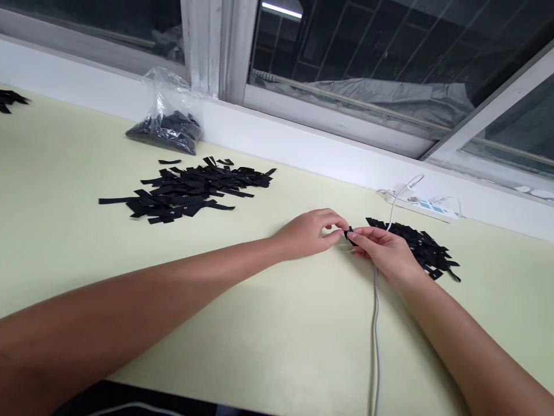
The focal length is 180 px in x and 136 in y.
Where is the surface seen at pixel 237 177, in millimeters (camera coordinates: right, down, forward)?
(-92, -98, 447)

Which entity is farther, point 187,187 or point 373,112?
point 373,112

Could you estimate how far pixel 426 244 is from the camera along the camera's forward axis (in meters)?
0.381

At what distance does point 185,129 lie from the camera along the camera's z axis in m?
0.508

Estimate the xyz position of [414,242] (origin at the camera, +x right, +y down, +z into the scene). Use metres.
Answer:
(0.297, 0.099, 0.379)

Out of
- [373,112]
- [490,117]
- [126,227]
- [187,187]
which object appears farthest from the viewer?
[373,112]

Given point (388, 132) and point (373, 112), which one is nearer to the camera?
point (388, 132)

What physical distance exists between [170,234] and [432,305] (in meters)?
0.378

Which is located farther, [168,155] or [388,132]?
[388,132]

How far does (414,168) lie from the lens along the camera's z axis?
522 millimetres

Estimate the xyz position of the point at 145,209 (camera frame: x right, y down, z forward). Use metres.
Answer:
(-0.218, 0.002, 0.325)

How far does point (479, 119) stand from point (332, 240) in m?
0.580

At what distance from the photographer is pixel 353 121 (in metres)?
0.562

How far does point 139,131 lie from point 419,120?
89.7 cm

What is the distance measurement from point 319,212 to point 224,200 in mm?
201

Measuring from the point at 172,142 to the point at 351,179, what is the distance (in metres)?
0.522

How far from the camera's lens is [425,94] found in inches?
22.73

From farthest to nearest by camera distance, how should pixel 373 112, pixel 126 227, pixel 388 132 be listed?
pixel 373 112
pixel 388 132
pixel 126 227

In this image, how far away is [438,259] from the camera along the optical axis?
381 millimetres

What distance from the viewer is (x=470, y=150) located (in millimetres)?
508

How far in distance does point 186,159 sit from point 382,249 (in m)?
0.507

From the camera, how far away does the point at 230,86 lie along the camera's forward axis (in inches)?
22.10

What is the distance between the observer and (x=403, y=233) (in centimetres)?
40.3
